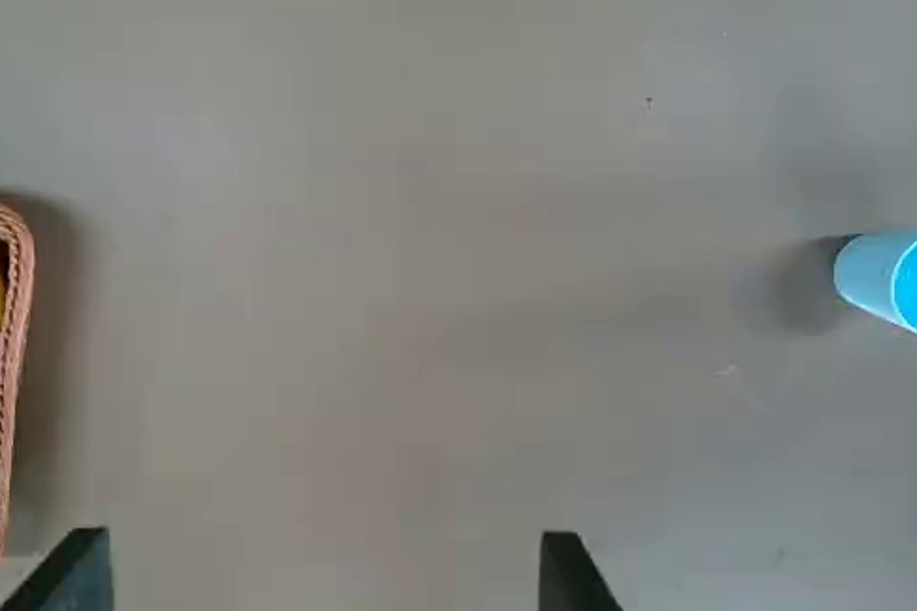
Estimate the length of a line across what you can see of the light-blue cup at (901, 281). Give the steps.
Real span ≈ 6.6 cm
Edge pixels: (901, 232), (901, 327)
Span in pixels = 327 - 232 = 95 px
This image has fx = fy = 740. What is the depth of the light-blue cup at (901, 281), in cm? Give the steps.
Distance from the camera = focal length · real span / span in pixels = 740 · 6.6 / 95 = 51.4 cm
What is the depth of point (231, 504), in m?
0.613
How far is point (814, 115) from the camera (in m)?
0.554
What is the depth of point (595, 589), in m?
0.115
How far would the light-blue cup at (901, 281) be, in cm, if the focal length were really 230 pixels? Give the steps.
Distance from the camera = focal length · real span / span in pixels = 230 · 6.6 / 95 = 16.0 cm
